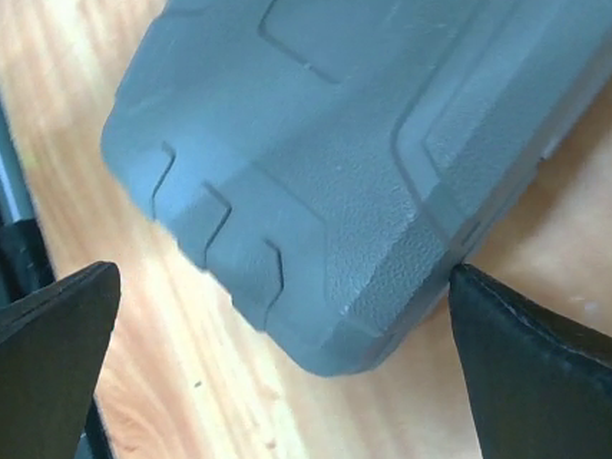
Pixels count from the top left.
Taking depth into account, what's the distance between the surface at (281, 164) and the surface at (479, 101)? Tell me briefly. Answer: Roughly 5.0 cm in a straight line.
Taking depth into account, what's the distance between the surface at (414, 291) and the surface at (89, 327)? Tell me briefly. Answer: Roughly 7.7 cm in a straight line.
Taking depth into account, what's the distance between the surface at (23, 324) and the surface at (3, 314)? Tell me briefly. Answer: Roughly 0.7 cm in a straight line.
how far away is the surface at (281, 164) from the camera in this shot
Answer in a sentence. Answer: The surface at (281, 164) sits about 14.1 cm away.
From where the camera is, is the surface at (89, 327) the more distant one compared to the surface at (23, 324)? Answer: yes
